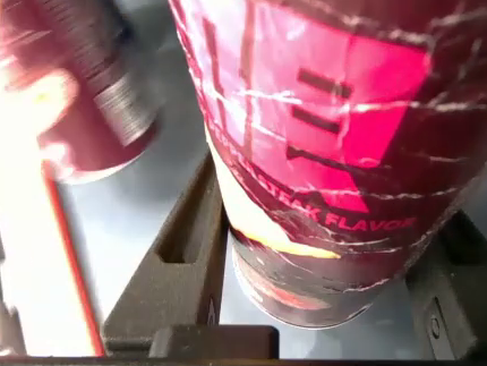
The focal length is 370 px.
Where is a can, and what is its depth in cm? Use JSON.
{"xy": [90, 116], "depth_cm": 16.9}
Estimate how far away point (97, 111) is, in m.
0.170
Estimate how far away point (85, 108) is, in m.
0.166
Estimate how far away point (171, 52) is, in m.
0.331
